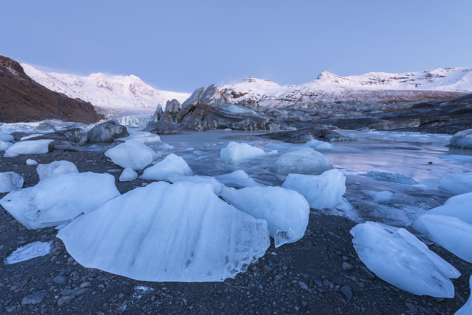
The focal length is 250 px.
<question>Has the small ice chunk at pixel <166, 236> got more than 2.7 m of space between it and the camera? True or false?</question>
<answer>False.</answer>
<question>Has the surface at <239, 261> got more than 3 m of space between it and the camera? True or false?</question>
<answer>False.</answer>
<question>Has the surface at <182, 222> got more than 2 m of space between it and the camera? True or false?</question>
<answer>False.</answer>
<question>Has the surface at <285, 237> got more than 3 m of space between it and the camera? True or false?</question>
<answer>False.</answer>
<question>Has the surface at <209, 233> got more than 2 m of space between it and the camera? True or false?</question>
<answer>False.</answer>
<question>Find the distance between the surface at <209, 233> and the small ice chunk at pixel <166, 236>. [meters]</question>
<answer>Somewhere around 0.229 m.</answer>
